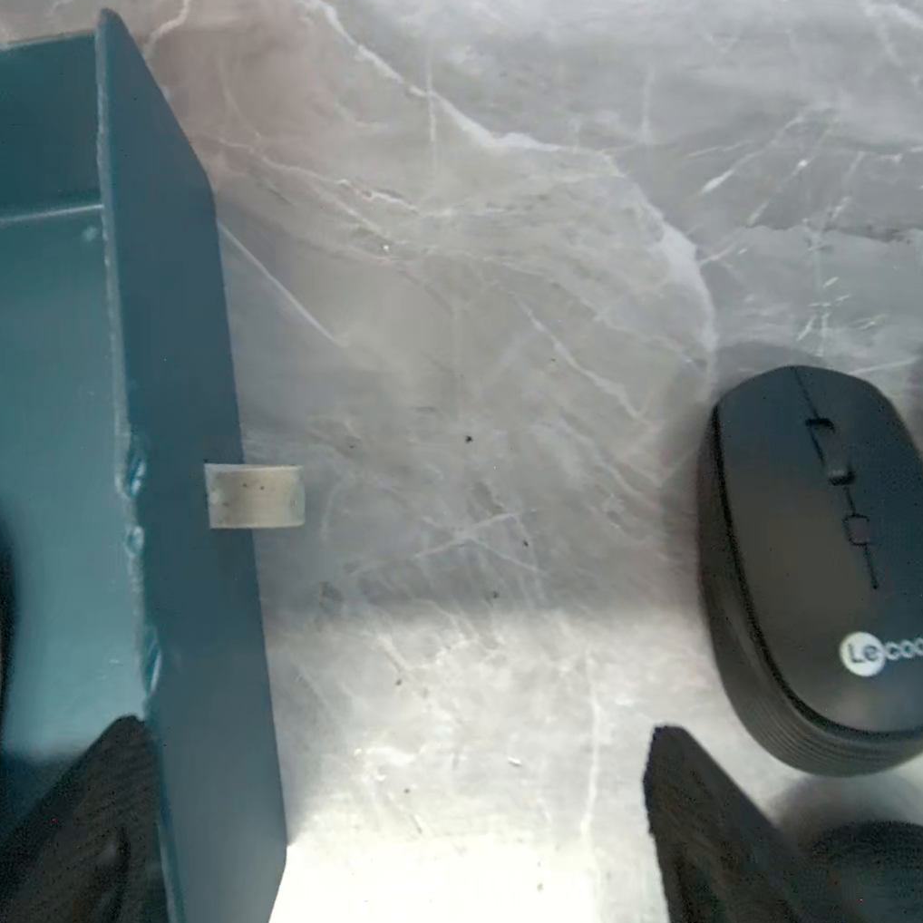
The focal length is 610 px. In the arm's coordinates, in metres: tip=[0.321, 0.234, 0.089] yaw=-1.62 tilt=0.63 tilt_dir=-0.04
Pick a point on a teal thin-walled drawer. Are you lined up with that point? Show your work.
Teal thin-walled drawer: pixel (162, 451)
Going straight down, the gripper lands at: (435, 657)
Offset right in the image ≈ -0.053 m
Offset up in the image ≈ 0.046 m
Image right, in the arm's axes = (cos(yaw), sin(yaw)) = (cos(-1.62), sin(-1.62)) = (-0.049, -0.999)
Image up, in the arm's axes = (-sin(yaw), cos(yaw)) = (0.999, -0.049)
Move = offset right × image right + offset up × image up = -0.053 × (-0.049, -0.999) + 0.046 × (0.999, -0.049) = (0.049, 0.051) m
Goal = tip + move = (0.321, 0.234) + (0.049, 0.051) = (0.370, 0.285) m
Distance to move = √(0.049² + 0.051²) = 0.071 m
Lined up (within 0.02 m)? 0.071 ≥ 0.02, so no
